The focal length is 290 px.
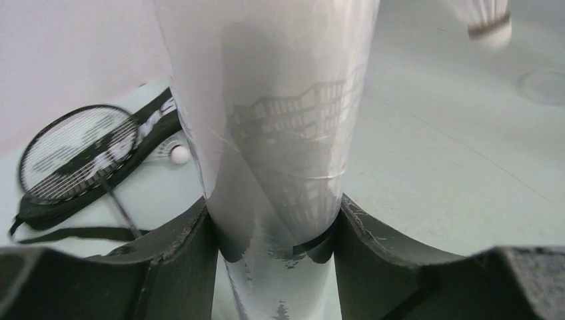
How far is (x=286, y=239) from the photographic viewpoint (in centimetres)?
9.8

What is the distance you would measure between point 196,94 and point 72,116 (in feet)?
2.07

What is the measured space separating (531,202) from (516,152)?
0.07 m

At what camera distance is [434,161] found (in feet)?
1.13

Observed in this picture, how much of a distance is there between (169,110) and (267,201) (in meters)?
0.45

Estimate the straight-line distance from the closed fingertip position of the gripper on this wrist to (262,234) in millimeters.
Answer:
55

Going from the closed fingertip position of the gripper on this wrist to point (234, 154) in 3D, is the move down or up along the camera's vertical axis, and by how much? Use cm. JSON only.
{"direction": "up", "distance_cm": 1.9}

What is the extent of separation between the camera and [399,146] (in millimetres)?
368

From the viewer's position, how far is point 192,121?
7.2 cm

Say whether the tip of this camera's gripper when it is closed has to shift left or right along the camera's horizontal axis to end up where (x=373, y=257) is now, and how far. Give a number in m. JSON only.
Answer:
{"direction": "right", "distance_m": 0.026}

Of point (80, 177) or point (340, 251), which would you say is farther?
point (80, 177)

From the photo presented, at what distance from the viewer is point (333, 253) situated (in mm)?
129

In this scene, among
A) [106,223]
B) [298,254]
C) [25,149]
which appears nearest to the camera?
[298,254]

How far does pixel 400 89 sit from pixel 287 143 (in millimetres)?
411

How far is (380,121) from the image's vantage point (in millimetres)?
399

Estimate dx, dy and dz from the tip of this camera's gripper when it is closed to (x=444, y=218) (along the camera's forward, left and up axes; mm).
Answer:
(152, -171, -43)

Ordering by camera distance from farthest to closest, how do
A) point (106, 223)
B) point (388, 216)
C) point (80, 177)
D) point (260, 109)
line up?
point (80, 177)
point (106, 223)
point (388, 216)
point (260, 109)

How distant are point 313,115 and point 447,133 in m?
0.36

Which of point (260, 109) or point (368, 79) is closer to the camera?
point (260, 109)

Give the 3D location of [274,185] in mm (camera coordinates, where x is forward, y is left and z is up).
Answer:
(79, 3, -7)

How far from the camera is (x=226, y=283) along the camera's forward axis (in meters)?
0.31

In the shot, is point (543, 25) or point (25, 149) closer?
point (543, 25)

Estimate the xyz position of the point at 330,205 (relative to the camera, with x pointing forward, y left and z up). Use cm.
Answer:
(9.7, -1.5, -1.5)

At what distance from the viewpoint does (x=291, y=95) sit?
0.06m

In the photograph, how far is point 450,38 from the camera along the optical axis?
47.3 cm

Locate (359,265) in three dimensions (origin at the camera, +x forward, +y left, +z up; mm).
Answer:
(91, -24, -33)

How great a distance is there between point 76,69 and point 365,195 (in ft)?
1.88
